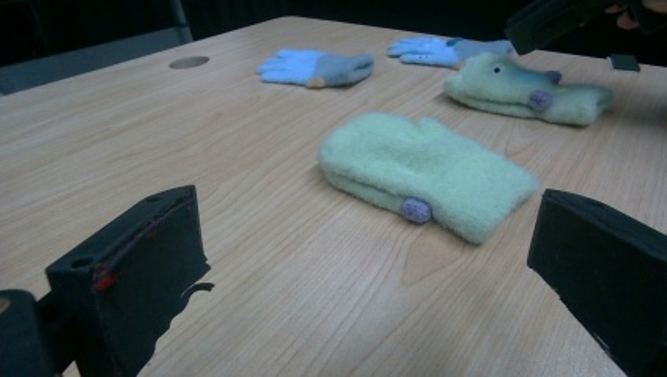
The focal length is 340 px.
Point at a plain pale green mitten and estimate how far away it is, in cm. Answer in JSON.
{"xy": [420, 170], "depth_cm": 18.8}
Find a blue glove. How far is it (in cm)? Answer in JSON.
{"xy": [313, 68], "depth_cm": 35.2}
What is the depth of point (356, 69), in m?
0.331
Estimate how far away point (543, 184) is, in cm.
20.2
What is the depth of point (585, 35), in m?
0.397
